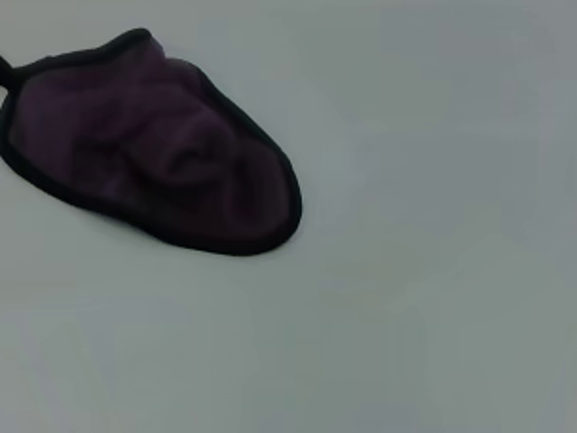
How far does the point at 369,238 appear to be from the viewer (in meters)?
0.59

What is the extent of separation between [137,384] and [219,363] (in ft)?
0.13

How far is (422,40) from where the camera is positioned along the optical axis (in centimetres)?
68.0

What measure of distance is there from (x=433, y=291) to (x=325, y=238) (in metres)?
0.06

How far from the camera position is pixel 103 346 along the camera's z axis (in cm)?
54.4

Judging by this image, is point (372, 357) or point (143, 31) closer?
point (372, 357)

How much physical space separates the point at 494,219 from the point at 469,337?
0.245 ft

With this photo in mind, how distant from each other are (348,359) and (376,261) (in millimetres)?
60

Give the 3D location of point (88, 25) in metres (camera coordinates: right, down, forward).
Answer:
(-0.115, -0.110, 0.673)

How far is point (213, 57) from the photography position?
66.4 cm

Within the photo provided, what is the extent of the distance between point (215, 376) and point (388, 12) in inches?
10.48

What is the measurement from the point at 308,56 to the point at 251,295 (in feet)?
0.55

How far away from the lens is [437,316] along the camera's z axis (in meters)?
0.56

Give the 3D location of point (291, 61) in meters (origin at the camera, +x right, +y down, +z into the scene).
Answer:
(0.001, -0.088, 0.665)

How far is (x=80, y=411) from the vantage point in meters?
0.52

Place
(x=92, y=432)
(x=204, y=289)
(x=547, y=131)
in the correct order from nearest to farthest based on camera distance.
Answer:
(x=92, y=432) < (x=204, y=289) < (x=547, y=131)

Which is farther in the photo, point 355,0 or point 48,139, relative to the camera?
point 355,0

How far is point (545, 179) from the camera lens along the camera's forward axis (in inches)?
24.51

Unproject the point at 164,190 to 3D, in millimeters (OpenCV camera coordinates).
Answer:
(-63, -13, 584)

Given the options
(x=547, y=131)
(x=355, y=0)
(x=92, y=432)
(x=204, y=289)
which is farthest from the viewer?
(x=355, y=0)

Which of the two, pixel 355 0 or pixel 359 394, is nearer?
pixel 359 394

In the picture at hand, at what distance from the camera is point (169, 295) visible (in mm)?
564

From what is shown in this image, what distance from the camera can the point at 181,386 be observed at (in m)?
0.53
